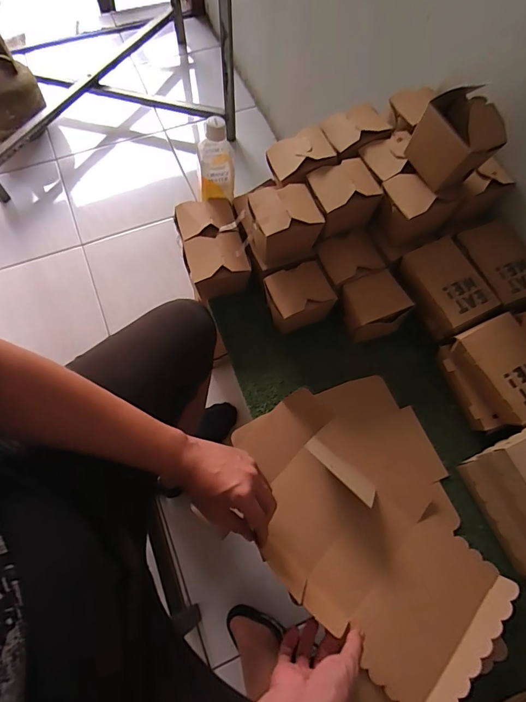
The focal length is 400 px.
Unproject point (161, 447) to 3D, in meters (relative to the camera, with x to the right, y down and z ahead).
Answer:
(-0.120, 0.114, 0.468)

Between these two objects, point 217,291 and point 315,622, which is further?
point 217,291

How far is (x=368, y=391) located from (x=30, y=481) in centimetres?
49.4

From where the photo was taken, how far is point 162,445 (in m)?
0.469

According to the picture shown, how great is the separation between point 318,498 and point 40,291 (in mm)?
1058

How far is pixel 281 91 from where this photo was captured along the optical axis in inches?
59.41

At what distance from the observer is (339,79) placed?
4.673 feet

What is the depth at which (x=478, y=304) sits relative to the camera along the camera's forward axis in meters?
0.618

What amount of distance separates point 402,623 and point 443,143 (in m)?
0.659

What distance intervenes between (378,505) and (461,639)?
18.8 cm

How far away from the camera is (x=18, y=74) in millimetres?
1282

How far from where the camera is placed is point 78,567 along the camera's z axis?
1.262 feet

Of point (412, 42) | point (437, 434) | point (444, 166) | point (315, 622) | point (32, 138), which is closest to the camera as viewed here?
point (315, 622)

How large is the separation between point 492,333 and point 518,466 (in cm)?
20.3

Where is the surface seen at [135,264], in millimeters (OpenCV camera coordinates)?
(-414, -281, 1287)

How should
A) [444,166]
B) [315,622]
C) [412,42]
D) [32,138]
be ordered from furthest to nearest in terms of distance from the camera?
[32,138] > [412,42] > [444,166] > [315,622]

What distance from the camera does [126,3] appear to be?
187.4cm

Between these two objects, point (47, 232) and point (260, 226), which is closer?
point (260, 226)

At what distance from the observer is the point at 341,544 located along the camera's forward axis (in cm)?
56.7

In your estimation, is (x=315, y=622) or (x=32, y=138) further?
(x=32, y=138)

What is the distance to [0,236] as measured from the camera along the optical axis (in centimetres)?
131.8

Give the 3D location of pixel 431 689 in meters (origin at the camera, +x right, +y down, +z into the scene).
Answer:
(0.211, 0.423, 0.495)

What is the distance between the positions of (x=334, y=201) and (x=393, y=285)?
0.163 metres
